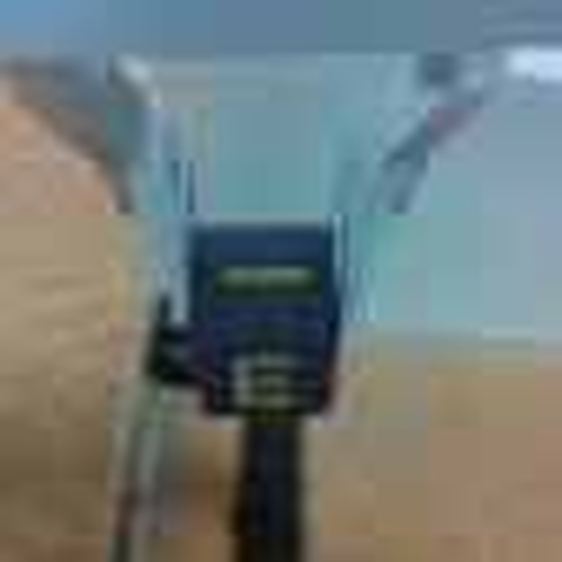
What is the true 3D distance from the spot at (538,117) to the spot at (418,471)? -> ~0.259 m
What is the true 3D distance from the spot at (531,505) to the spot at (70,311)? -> ~0.381 m
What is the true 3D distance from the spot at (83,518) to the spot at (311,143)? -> ~0.337 m
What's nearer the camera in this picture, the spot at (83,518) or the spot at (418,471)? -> The spot at (83,518)
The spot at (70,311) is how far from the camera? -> ~0.255 m
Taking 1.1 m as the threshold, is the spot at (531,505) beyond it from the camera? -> No
